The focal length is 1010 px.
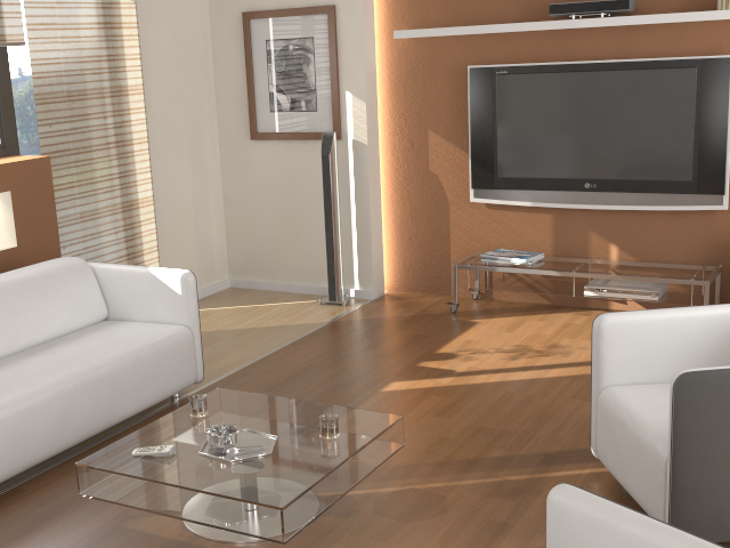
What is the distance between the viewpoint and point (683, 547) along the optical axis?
220 centimetres

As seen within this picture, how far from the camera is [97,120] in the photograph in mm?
6219

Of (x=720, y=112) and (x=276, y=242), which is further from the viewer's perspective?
(x=276, y=242)

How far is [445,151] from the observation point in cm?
685

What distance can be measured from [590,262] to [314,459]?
3.27m

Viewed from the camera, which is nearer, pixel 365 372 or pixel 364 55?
pixel 365 372

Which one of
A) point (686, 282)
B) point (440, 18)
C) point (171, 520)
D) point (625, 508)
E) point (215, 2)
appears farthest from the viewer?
point (215, 2)

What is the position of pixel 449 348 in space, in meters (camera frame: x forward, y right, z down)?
(5.86, 0.49, 0.43)

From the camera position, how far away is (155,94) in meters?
6.72

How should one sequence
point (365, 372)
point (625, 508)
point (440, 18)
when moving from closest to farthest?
point (625, 508)
point (365, 372)
point (440, 18)

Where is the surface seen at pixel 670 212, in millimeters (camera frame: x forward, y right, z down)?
(6262, 1846, -369)

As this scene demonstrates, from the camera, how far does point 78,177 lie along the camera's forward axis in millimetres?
6097

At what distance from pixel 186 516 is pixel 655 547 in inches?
68.8

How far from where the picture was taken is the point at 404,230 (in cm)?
712

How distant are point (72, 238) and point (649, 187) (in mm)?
3503

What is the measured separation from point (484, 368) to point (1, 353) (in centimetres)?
249

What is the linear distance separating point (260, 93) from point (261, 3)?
23.8 inches

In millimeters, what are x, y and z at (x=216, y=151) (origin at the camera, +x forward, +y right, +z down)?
(7370, -1091, -897)

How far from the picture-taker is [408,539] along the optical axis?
3.62m

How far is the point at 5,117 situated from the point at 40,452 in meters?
2.45

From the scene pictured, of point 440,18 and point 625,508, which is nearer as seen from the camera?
point 625,508

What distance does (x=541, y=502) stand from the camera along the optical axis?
12.7 feet

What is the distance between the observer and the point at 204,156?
23.8 feet
